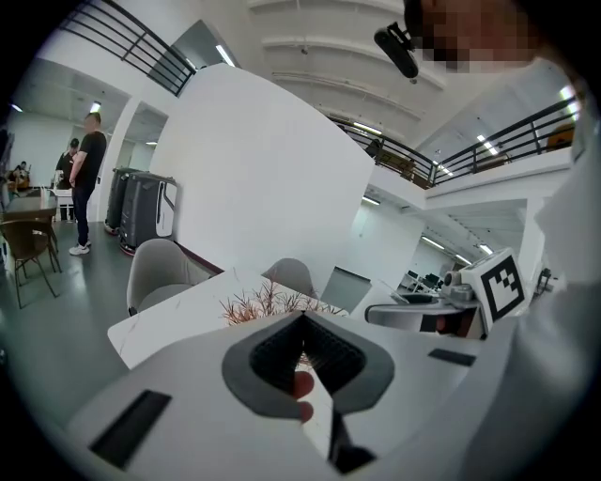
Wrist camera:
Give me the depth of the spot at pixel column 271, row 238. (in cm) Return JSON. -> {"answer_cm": 165.5}
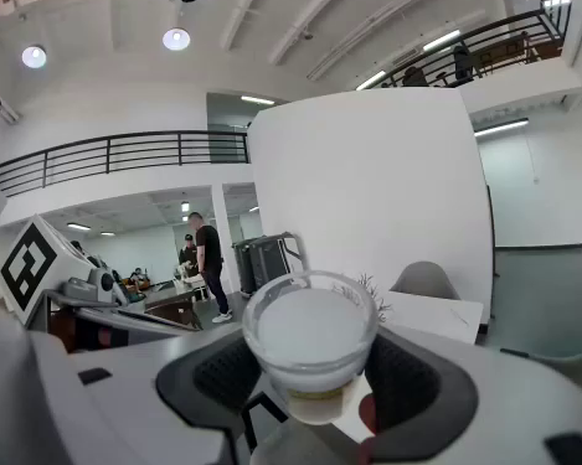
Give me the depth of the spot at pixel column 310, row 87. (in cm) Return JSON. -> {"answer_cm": 552.7}
